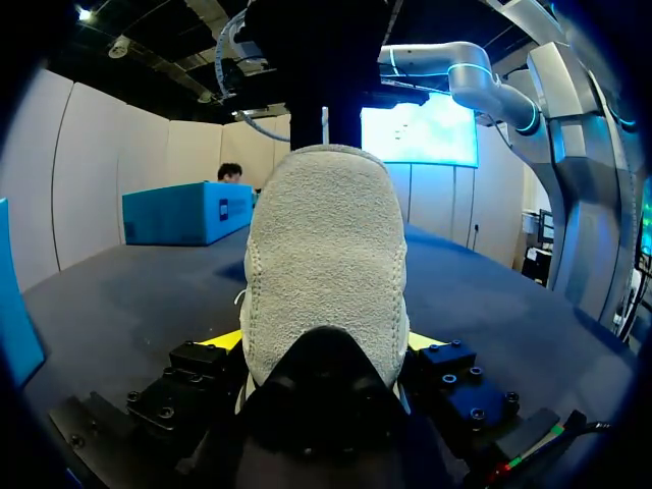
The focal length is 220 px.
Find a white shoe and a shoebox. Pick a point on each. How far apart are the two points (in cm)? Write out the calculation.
White shoe: pixel (324, 259), depth ≈ 8.9 cm
Shoebox: pixel (194, 214), depth ≈ 40.7 cm
Offset across the image ≈ 29.6 cm
Depth offset = 40.7 - 8.9 = 31.8 cm
Total distance = √(offset across the image² + depth offset²) = √(29.6² + 31.8²) = 43.4 cm
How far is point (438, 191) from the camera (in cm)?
197.8
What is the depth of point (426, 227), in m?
2.112
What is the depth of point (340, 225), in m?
0.092
